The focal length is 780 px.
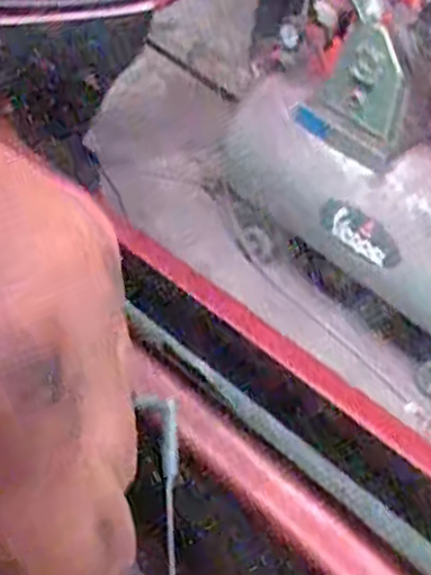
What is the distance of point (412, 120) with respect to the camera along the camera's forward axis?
5.755ft

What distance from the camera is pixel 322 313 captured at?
74.50 inches

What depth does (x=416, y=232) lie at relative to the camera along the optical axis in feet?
5.564

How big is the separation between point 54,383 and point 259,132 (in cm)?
196.3

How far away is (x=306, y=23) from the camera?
6.050ft

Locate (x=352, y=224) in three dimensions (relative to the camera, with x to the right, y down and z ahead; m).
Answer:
(0.307, -0.138, 1.767)

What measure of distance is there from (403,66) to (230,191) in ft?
1.940

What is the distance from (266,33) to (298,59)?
219mm

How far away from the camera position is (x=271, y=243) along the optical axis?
2.023 meters

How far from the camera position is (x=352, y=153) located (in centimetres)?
180.1

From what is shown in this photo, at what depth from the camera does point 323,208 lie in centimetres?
180.7

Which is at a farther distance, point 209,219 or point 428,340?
point 209,219

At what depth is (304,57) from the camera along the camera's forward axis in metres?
1.896

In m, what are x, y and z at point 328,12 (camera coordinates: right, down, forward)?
(0.247, -0.600, 1.787)

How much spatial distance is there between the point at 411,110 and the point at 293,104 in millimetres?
310

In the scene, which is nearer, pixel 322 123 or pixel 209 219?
pixel 322 123

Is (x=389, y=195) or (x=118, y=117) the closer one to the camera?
(x=389, y=195)

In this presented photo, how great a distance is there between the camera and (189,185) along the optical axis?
7.236 ft

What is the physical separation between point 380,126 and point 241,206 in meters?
0.454

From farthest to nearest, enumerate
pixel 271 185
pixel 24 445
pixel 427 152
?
1. pixel 271 185
2. pixel 427 152
3. pixel 24 445

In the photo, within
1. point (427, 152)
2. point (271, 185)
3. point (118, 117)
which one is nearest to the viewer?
point (427, 152)

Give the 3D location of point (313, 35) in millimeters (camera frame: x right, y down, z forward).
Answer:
(224, -572, 1851)

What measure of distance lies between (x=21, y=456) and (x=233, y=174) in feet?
6.581
